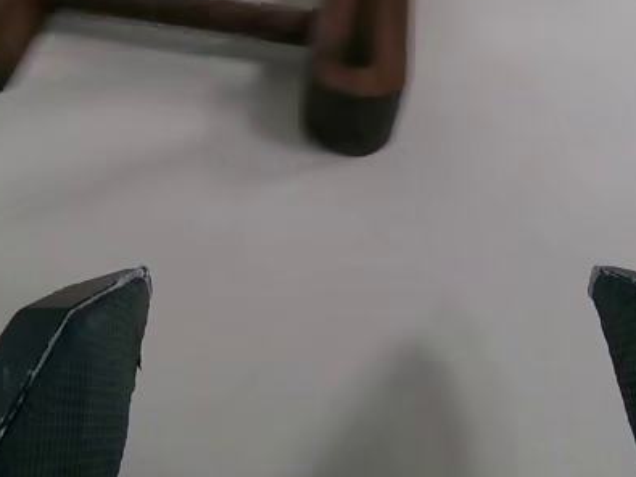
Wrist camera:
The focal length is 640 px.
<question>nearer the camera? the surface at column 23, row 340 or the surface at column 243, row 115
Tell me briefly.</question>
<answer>I'd say the surface at column 23, row 340.</answer>
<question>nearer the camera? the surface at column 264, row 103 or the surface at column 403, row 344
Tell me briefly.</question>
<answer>I'd say the surface at column 403, row 344.</answer>
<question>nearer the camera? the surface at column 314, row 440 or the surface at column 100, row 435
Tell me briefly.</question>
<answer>I'd say the surface at column 100, row 435.</answer>
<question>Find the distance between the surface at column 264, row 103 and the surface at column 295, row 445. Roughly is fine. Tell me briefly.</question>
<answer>Close to 9 centimetres.</answer>
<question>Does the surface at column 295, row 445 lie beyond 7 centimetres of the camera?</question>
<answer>yes</answer>
